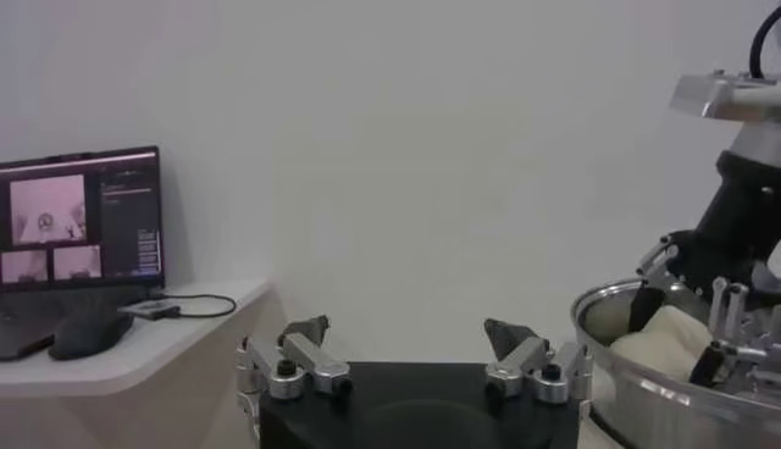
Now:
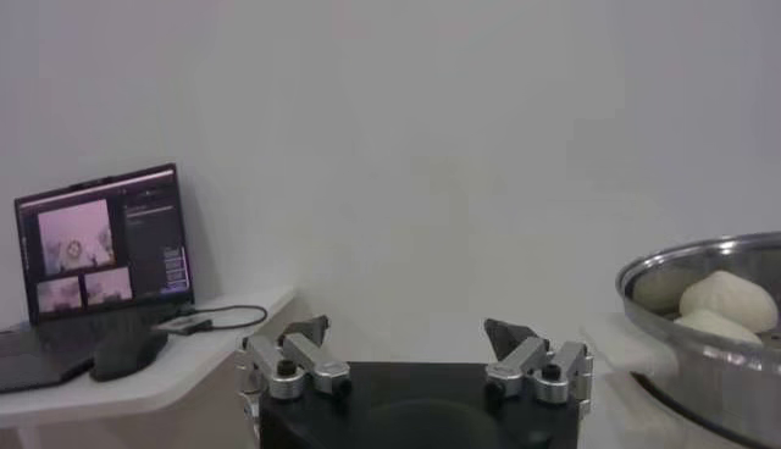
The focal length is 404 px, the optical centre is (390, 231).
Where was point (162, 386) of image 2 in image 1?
[122, 370]
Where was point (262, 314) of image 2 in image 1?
[231, 305]
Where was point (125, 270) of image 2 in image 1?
[96, 248]
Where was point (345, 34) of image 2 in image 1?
[341, 38]
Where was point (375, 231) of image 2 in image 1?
[352, 233]
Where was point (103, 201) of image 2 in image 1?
[80, 177]
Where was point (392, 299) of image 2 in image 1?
[362, 302]
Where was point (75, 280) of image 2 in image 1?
[42, 253]
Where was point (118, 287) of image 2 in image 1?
[88, 265]
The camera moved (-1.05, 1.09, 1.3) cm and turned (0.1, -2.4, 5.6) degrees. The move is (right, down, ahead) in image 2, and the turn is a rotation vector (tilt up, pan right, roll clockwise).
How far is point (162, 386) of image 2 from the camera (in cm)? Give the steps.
Same point in image 1: (122, 370)
Lens distortion: small
Corrected for the turn = (122, 370) rotated by (-0.1, 2.4, -5.6) degrees = (160, 391)
Disparity in y = 391 − 386 = 5 px, too small to triangulate
Depth by eye ≈ 40.6 cm
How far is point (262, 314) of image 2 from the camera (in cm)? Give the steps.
Same point in image 1: (231, 305)
Lens distortion: small
Corrected for the turn = (231, 305) rotated by (-0.1, 2.4, -5.6) degrees = (258, 319)
Disparity in y = 319 − 314 = 5 px, too small to triangulate
Depth by eye ≈ 57.6 cm
